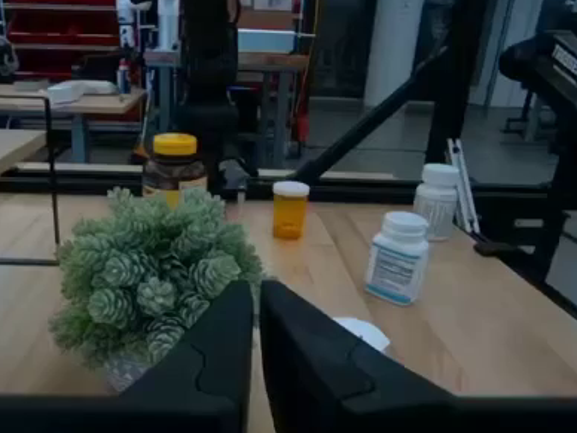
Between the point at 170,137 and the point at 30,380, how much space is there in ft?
0.935

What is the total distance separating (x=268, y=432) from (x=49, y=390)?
158 mm

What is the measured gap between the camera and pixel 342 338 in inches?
3.07

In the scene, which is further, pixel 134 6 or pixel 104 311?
pixel 134 6

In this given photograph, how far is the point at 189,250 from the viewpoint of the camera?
0.943 ft

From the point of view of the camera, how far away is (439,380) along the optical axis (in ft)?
1.287

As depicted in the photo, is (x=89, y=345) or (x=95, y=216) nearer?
(x=89, y=345)

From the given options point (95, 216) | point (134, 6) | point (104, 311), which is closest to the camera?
point (104, 311)

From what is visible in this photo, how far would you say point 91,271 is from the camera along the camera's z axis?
263 millimetres

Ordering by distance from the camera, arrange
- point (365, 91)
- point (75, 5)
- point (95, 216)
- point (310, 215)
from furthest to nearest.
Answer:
1. point (365, 91)
2. point (75, 5)
3. point (310, 215)
4. point (95, 216)

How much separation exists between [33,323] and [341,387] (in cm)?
40.8

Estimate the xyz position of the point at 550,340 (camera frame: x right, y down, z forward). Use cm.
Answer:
(23.3, 11.1, 46.7)

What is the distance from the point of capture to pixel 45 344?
0.369 m

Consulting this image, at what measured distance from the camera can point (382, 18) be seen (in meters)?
5.739

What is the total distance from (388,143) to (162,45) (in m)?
3.473

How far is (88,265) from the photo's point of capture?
262 millimetres

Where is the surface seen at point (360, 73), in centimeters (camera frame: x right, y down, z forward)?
(81.9, -167.5, 585.6)

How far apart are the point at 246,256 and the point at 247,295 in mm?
213

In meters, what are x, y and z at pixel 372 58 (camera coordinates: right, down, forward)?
(0.955, -1.843, 5.853)

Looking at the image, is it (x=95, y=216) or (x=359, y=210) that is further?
(x=359, y=210)

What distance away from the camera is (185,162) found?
508mm

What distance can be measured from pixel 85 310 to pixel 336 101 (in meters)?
5.870

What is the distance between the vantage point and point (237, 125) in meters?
0.733
